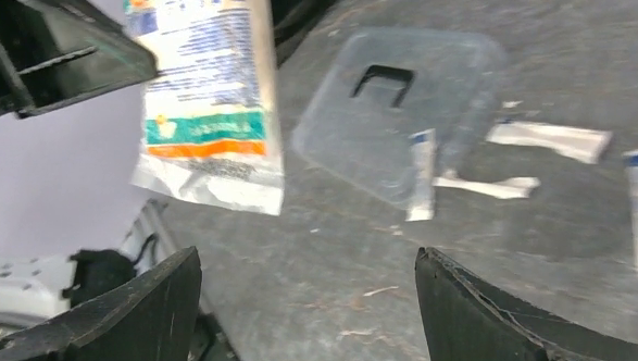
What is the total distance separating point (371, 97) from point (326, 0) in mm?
219

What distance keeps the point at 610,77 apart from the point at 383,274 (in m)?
0.229

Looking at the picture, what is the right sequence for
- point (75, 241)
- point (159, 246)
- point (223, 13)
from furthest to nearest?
point (75, 241) → point (159, 246) → point (223, 13)

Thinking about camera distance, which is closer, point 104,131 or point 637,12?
point 637,12

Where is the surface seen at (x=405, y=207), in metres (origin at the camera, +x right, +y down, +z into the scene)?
(0.078, 0.024, 0.424)

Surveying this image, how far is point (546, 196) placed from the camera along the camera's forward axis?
33.7 cm

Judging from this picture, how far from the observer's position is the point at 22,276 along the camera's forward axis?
1.619ft

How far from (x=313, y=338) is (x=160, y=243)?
41.3 centimetres

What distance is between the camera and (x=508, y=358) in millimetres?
79

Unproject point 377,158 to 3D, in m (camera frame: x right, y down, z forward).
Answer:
(0.059, -0.022, 0.477)

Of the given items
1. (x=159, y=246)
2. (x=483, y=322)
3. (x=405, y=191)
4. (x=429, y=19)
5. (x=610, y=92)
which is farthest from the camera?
(x=159, y=246)

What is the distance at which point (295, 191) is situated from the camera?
55.3cm

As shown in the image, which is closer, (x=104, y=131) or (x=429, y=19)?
(x=429, y=19)

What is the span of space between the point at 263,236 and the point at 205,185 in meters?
0.322

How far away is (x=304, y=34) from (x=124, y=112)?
34.1 cm

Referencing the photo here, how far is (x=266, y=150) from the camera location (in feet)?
0.743

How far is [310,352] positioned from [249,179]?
0.255 m

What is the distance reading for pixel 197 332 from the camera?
56.1 cm

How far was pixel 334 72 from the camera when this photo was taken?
0.598 meters

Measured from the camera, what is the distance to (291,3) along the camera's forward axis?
2.188 ft

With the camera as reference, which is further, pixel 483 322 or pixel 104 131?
pixel 104 131

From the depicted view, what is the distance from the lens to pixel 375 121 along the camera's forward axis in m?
0.503

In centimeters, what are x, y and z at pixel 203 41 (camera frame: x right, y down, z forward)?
(-5.4, -6.5, 22.3)
